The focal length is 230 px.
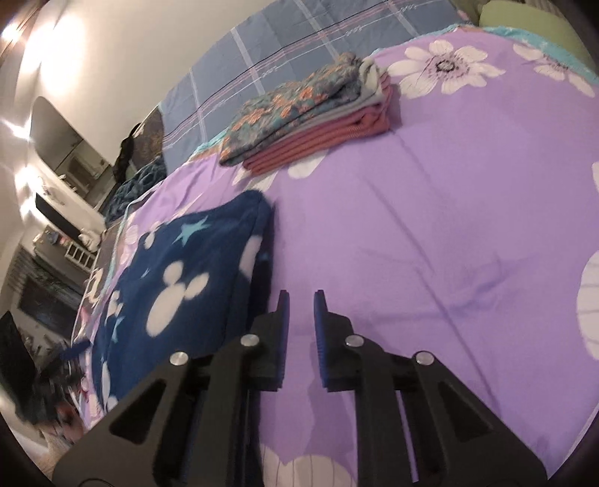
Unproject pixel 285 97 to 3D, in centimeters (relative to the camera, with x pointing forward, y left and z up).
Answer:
(28.1, 2.0, 19.8)

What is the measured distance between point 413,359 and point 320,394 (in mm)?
75

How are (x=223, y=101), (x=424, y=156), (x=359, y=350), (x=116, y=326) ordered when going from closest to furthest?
(x=359, y=350) < (x=424, y=156) < (x=116, y=326) < (x=223, y=101)

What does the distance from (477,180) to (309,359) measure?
0.159 metres

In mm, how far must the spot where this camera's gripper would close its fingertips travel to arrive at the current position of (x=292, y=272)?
47

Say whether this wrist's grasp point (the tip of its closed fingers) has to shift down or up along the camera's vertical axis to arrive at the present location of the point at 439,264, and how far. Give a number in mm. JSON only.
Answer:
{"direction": "up", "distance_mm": 22}

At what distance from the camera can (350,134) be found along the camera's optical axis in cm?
22.8

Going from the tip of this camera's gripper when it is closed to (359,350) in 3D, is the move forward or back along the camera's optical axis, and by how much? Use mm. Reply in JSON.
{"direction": "back", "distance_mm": 60}

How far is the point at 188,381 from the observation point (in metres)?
0.060

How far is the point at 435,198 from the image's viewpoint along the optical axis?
0.130 metres

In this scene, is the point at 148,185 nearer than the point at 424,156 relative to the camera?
No

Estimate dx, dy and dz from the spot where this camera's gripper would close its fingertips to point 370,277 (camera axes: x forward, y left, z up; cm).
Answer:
(0.3, -4.1, 1.3)

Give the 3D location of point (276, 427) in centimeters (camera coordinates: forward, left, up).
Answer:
(10.9, 1.5, -12.1)

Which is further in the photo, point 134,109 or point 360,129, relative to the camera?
point 134,109

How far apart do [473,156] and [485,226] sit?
66 millimetres

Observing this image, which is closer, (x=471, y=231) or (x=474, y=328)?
(x=474, y=328)

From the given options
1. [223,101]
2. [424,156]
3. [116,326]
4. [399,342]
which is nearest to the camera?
[399,342]

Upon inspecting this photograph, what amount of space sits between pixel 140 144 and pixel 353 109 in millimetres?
1472

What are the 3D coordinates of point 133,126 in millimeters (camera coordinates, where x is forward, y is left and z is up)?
(1182, 1189, 795)

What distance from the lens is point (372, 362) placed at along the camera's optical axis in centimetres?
6.3

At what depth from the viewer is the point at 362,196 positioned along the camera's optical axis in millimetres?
172

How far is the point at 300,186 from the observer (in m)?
0.230

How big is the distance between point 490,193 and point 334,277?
119 mm

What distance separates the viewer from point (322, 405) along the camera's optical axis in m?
0.106

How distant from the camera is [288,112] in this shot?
9.12 inches

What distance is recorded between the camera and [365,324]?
0.119 meters

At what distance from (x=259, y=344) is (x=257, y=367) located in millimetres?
10
